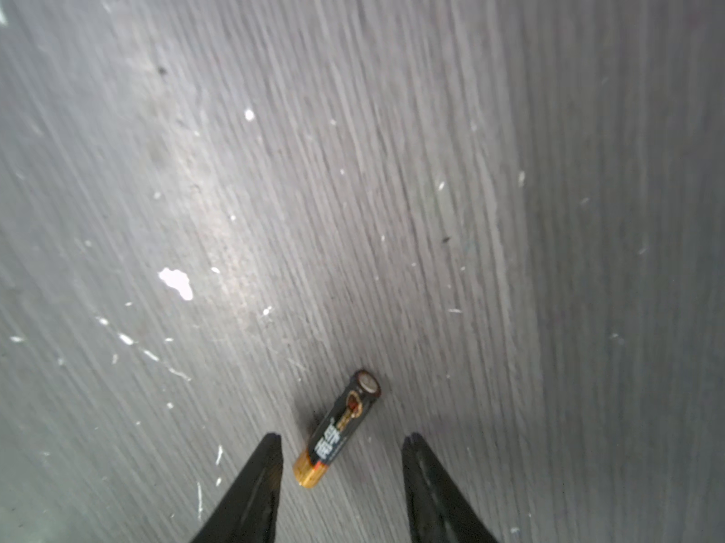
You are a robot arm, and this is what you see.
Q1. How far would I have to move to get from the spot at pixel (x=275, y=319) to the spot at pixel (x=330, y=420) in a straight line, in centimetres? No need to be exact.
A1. ~3 cm

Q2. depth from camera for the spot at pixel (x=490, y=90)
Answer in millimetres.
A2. ~73 mm

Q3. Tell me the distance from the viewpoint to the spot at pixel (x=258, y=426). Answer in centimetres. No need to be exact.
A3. ~11 cm

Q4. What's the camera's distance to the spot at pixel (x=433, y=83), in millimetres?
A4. ~72 mm

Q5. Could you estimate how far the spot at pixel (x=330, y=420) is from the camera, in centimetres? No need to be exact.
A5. ~9 cm

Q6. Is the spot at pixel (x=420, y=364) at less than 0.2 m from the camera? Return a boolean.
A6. true

